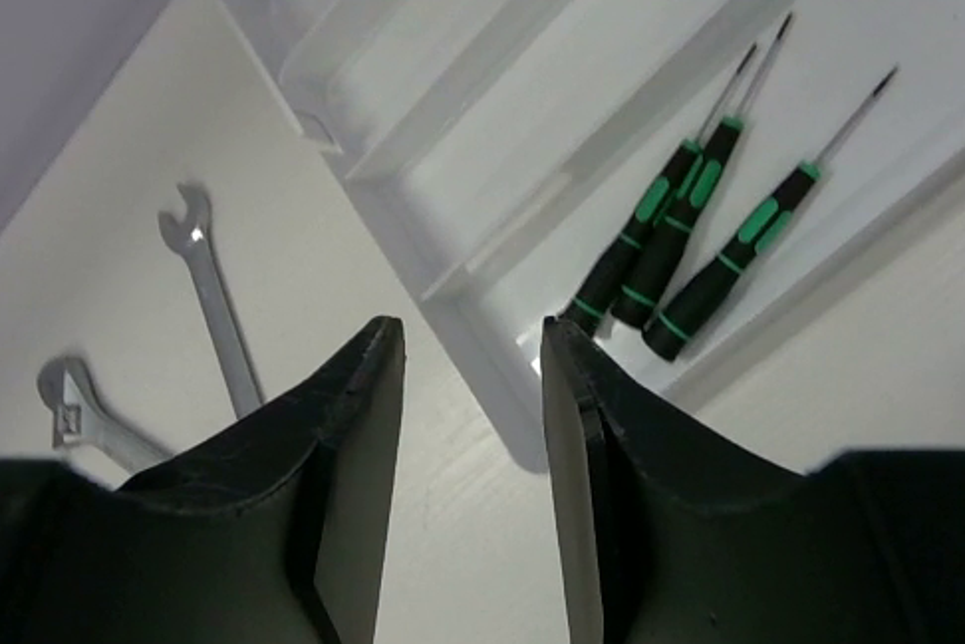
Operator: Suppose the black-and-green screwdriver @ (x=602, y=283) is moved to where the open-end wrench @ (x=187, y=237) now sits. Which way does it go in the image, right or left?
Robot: left
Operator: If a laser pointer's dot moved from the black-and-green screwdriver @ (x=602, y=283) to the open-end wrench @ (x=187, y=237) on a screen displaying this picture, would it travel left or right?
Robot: left
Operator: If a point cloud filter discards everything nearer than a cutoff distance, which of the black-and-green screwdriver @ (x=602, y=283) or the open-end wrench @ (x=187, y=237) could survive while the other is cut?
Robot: the open-end wrench
